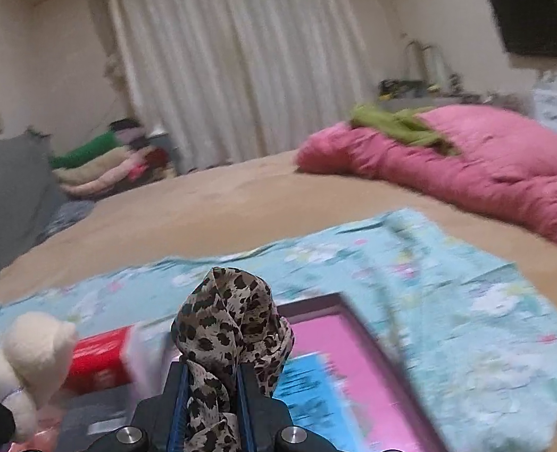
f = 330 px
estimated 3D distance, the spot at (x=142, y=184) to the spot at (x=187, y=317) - 1.978m.
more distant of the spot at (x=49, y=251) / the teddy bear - The spot at (x=49, y=251).
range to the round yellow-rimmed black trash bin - Round yellow-rimmed black trash bin not visible.
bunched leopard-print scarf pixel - (x=229, y=332)
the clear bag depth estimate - Not found.
